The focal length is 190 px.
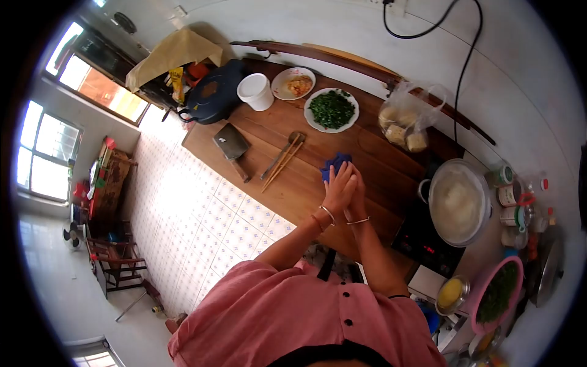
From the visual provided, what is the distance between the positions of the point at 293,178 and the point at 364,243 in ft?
1.174

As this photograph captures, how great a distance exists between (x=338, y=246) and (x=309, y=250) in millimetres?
152

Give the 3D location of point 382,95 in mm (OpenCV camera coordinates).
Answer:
(289, -355, 623)

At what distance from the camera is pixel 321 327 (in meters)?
0.195

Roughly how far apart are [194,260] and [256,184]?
152.2cm

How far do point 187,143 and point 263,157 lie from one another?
476 mm

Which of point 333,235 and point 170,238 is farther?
point 170,238

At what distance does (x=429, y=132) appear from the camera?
57.5 centimetres

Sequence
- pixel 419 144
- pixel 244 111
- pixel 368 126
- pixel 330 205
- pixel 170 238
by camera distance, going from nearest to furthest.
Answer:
pixel 330 205 < pixel 419 144 < pixel 368 126 < pixel 244 111 < pixel 170 238

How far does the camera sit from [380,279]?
361mm

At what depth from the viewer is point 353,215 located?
17.08 inches

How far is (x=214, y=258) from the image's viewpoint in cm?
154.3

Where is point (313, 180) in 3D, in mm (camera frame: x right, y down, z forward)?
(22, -24, 664)

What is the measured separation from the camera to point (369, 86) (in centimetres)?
63.5

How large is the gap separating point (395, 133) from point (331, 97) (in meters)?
0.260

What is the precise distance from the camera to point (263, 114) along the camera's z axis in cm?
74.2

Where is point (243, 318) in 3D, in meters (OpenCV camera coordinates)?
(-0.078, 0.161, 0.181)

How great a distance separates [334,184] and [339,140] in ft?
0.929

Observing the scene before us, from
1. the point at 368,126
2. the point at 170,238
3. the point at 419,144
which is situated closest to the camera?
the point at 419,144

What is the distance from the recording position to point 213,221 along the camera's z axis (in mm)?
1587

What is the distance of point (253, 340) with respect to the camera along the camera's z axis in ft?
0.499

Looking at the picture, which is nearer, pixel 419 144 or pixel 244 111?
pixel 419 144
